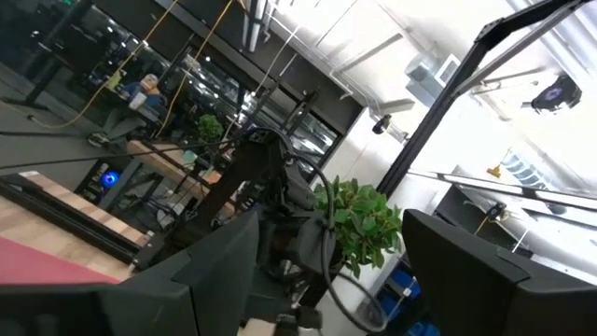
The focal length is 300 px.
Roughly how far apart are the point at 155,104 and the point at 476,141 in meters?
3.670

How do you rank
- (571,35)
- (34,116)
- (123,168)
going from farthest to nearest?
(34,116)
(123,168)
(571,35)

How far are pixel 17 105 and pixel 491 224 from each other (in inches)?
245.32

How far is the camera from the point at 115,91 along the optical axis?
324.9 cm

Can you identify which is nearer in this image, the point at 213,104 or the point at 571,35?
the point at 571,35

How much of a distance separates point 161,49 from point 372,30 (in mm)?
2653

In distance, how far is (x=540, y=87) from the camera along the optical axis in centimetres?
252.0

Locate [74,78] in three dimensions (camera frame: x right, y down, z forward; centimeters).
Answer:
(-256.4, -103.7, 336.6)

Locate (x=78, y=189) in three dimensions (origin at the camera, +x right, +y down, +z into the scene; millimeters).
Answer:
(-1599, 136, 2146)

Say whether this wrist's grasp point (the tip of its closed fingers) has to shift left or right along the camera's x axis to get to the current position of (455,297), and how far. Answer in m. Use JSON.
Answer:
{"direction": "right", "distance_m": 0.028}

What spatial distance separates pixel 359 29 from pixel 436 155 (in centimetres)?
180.8

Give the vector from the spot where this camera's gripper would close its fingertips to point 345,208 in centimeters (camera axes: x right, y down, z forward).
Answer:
(7.5, 5.4, 47.6)

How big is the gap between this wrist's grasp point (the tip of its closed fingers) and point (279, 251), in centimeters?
31.6

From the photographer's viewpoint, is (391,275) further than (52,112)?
Yes

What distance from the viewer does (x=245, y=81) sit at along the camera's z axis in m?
4.251

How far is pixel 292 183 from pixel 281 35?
433.1 cm

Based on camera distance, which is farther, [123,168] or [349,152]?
[349,152]

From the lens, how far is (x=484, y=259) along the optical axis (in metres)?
0.067

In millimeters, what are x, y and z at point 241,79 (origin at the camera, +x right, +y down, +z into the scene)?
(-848, -1278, 4231)

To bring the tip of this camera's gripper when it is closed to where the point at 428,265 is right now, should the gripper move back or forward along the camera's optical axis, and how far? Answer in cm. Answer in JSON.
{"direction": "back", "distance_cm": 2.2}

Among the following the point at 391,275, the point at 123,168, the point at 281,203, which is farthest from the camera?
the point at 391,275

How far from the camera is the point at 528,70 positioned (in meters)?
2.482

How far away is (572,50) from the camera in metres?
1.727

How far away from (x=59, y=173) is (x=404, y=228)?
3.014m

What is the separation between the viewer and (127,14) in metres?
3.722

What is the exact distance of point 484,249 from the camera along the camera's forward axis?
7.2 centimetres

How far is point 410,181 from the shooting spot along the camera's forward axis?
152.16 inches
